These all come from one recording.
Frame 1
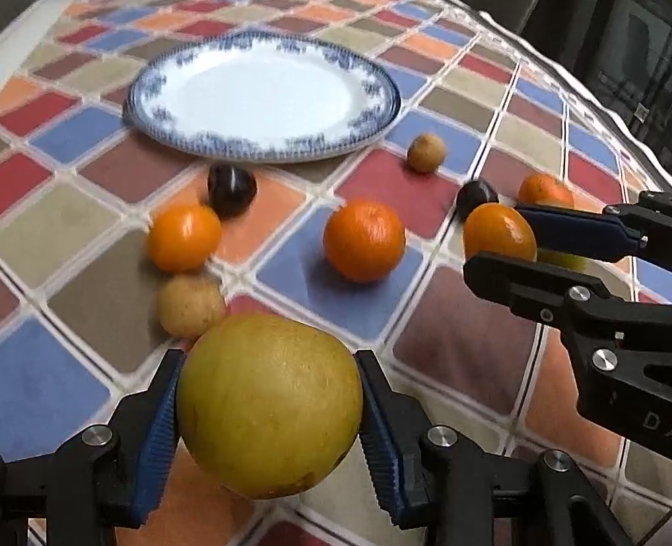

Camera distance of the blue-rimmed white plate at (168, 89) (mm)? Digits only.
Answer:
282
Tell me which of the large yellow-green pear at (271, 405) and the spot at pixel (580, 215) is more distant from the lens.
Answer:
spot at pixel (580, 215)
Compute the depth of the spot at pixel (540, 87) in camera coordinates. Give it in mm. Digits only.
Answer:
438
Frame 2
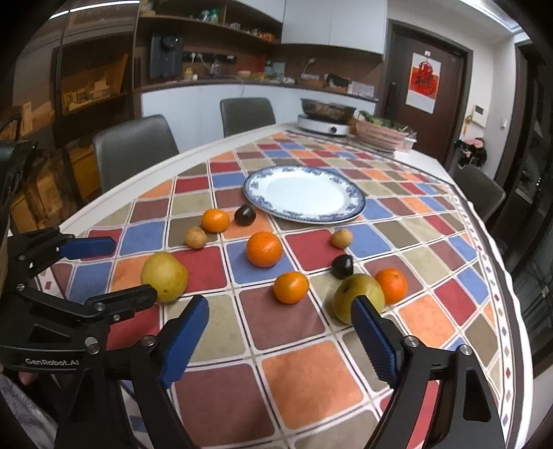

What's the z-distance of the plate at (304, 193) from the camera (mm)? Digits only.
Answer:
376
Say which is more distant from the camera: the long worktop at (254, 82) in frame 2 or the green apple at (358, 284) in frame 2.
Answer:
long worktop
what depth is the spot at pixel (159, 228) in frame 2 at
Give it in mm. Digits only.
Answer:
273
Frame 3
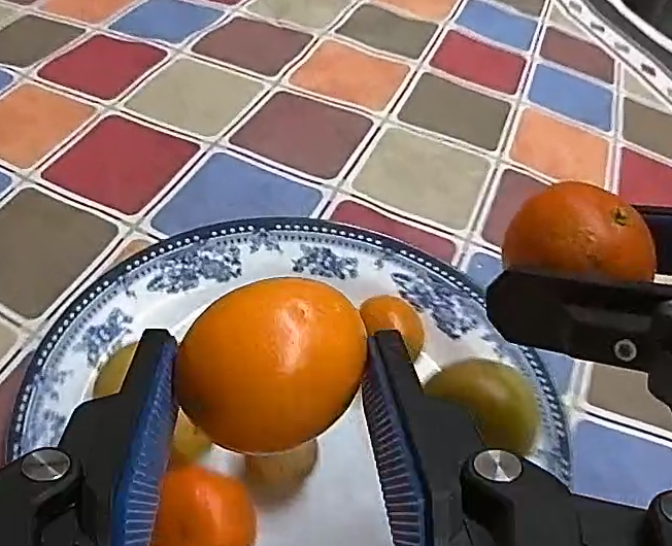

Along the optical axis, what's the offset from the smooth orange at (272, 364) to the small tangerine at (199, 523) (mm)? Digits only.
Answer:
79
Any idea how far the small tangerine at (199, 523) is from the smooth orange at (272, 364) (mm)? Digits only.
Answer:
106
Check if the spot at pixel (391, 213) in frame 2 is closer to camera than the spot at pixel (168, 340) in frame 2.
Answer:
No
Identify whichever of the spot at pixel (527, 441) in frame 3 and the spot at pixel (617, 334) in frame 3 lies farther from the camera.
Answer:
spot at pixel (527, 441) in frame 3
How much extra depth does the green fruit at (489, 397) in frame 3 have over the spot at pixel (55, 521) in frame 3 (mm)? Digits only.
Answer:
141
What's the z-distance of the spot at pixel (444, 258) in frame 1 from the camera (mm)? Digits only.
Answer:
223
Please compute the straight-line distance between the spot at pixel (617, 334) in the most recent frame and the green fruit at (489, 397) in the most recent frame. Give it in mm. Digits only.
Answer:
101
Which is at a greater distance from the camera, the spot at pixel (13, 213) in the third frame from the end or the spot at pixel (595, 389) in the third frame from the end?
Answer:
spot at pixel (13, 213) in the third frame from the end
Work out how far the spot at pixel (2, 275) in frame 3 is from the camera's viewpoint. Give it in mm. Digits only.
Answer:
271
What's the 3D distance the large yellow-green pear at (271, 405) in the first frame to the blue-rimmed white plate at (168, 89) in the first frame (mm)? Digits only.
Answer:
293
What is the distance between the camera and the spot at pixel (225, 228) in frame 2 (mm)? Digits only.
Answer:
273
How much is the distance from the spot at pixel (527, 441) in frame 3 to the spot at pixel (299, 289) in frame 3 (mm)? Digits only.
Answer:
140
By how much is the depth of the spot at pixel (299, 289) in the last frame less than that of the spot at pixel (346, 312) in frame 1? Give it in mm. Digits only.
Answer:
76
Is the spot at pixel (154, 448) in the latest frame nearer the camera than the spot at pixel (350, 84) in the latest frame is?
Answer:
Yes
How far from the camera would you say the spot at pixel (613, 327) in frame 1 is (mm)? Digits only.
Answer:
96
